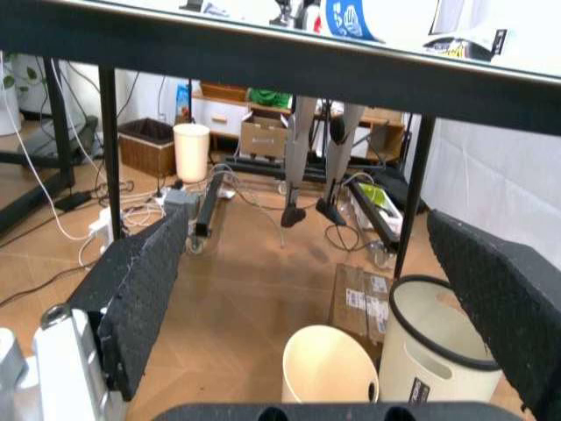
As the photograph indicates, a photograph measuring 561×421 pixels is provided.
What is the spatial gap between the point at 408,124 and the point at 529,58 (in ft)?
7.418

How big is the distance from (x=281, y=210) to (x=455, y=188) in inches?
43.61

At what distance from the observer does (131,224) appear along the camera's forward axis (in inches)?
59.41

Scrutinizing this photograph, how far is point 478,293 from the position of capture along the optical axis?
0.305 ft

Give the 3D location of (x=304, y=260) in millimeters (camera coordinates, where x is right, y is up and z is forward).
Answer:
(134, -187, 1487)

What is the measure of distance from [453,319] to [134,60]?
727 mm

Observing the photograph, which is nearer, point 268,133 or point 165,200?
point 165,200

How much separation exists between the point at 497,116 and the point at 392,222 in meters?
1.532

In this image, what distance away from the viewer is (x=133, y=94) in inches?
101.26

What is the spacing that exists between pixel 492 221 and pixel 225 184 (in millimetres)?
1628

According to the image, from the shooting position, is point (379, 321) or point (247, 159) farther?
point (247, 159)

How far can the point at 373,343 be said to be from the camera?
818mm

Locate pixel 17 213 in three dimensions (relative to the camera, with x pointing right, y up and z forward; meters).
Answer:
(-1.257, -0.005, 1.343)

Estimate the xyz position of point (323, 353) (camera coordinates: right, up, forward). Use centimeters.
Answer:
(12.0, -28.9, 77.2)

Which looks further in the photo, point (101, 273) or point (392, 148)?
point (392, 148)

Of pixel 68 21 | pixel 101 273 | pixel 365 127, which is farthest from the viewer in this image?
pixel 365 127

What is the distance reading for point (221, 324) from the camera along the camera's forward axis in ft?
3.558

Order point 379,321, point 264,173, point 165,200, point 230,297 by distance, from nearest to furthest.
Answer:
point 379,321 → point 230,297 → point 165,200 → point 264,173

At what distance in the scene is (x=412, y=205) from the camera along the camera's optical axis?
3.695ft

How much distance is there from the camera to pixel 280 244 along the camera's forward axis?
1.577 m

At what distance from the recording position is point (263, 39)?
272 mm

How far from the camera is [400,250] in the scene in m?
1.221

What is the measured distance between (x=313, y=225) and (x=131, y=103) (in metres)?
1.950
